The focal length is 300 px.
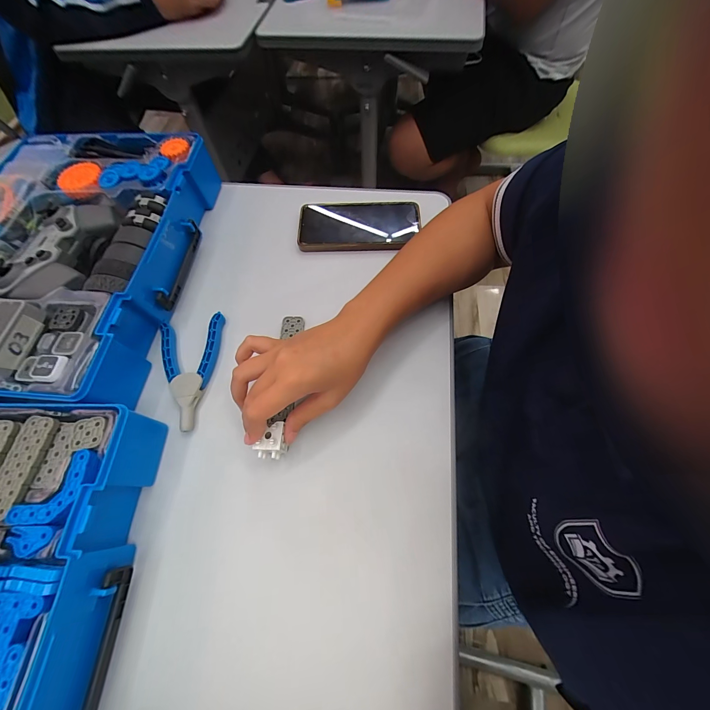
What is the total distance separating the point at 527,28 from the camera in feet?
2.037

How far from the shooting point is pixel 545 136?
0.846 meters

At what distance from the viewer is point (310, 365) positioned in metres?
0.248

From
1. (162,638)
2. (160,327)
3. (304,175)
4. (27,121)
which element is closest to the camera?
(162,638)

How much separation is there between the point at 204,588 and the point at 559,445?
0.317m

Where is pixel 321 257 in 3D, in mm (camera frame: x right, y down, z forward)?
(-43, -126, 394)

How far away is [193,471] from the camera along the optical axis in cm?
28.8

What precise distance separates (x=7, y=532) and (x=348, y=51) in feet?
2.837

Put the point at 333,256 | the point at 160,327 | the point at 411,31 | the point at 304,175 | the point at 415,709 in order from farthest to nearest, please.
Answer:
1. the point at 304,175
2. the point at 411,31
3. the point at 333,256
4. the point at 160,327
5. the point at 415,709

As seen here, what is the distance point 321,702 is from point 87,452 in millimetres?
263

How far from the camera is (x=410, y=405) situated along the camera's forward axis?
1.027 ft

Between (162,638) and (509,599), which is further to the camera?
(509,599)

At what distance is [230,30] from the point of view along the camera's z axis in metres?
0.666

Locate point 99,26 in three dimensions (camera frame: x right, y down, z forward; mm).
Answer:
(-547, -704, 651)

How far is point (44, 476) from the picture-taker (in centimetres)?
23.6

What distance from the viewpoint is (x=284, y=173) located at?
4.509 feet

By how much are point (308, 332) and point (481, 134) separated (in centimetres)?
87.4

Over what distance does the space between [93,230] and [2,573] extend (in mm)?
329

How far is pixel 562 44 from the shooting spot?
0.648 meters

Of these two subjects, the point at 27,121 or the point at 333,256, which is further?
the point at 27,121

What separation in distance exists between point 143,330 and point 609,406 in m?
0.407

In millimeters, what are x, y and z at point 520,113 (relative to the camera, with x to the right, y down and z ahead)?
(425, -621, 780)

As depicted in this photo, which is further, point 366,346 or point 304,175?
point 304,175
